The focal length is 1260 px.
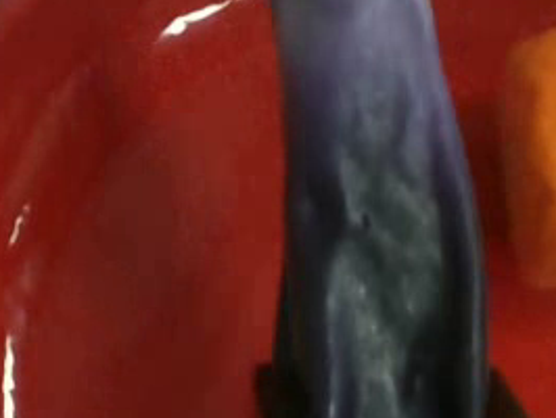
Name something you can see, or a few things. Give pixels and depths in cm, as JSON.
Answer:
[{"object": "red plate", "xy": [49, 295], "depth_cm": 27.6}, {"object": "eggplant", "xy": [371, 233], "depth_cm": 15.4}]

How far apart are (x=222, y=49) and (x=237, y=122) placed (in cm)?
1.8

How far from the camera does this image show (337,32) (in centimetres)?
15.5

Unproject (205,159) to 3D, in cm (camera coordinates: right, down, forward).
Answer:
(-1.6, -1.1, 28.6)

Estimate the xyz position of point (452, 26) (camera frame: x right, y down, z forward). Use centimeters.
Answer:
(4.0, -4.2, 29.4)

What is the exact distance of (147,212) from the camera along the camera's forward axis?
283mm

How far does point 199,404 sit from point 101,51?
3.22 inches

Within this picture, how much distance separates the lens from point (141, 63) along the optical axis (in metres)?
0.29

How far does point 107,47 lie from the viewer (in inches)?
11.11

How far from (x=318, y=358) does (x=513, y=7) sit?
16.2 centimetres

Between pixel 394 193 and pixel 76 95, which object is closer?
pixel 394 193

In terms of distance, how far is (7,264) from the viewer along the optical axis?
0.27 m

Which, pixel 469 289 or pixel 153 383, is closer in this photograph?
pixel 469 289

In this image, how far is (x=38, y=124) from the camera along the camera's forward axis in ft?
0.91

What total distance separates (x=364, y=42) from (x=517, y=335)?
5.54 inches

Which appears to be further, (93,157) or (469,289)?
(93,157)

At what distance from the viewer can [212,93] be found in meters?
0.29

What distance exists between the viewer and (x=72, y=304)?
277mm
